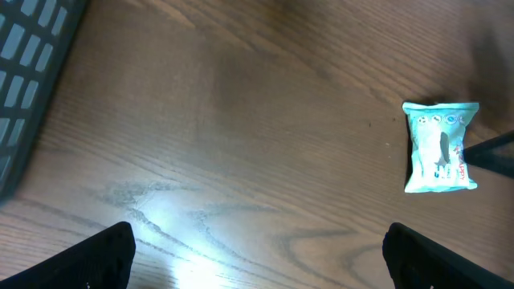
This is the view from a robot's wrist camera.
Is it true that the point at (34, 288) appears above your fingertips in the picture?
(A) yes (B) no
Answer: (B)
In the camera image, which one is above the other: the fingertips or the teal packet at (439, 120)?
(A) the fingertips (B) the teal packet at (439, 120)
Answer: (B)
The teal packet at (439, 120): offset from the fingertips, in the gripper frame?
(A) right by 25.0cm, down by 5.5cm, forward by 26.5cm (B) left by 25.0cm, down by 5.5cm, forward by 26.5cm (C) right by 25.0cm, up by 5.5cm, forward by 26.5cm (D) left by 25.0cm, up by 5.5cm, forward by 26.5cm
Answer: (A)
